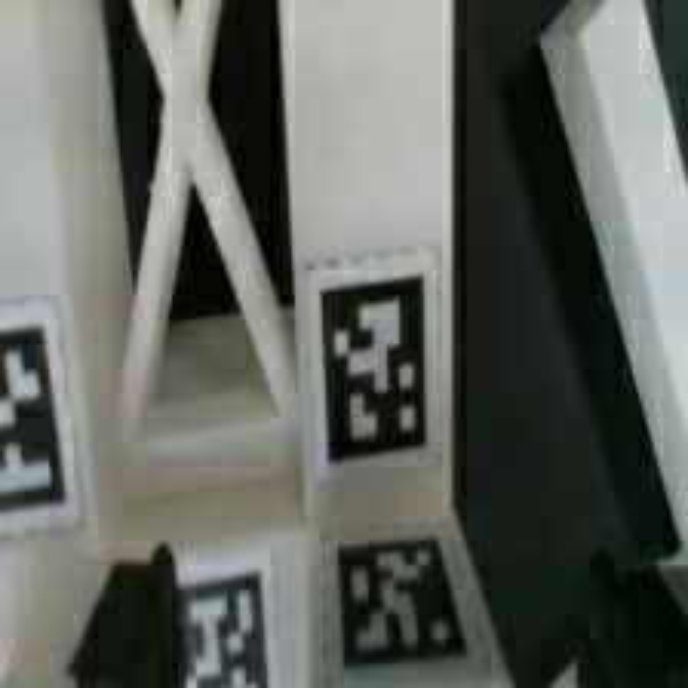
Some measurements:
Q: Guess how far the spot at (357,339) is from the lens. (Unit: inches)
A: 3.7 inches.
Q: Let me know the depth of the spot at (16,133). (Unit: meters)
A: 0.084 meters.
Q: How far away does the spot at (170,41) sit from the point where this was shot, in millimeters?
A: 91 millimeters.
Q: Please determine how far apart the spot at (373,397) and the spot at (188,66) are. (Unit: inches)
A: 2.0 inches.
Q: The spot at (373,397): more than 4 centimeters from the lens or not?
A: Yep.
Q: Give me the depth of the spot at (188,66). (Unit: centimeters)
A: 9.2 centimeters.
